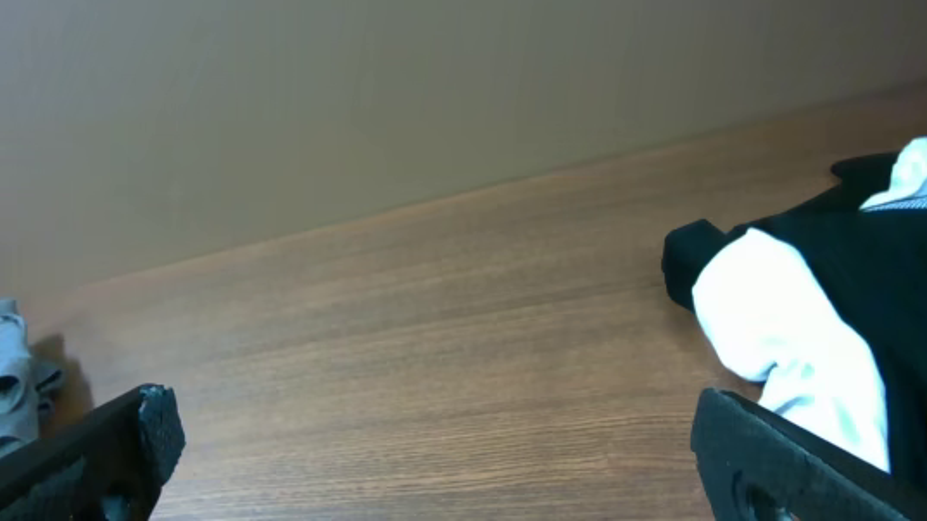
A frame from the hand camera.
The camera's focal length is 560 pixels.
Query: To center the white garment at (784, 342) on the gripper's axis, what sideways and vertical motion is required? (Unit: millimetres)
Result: 176 to the right, 109 down
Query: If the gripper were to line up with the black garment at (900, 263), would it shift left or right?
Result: right
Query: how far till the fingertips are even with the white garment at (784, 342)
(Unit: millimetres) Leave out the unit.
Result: 159
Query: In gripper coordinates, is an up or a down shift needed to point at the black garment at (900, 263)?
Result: down
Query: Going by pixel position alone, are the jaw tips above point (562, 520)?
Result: yes
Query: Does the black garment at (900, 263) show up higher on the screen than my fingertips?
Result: yes
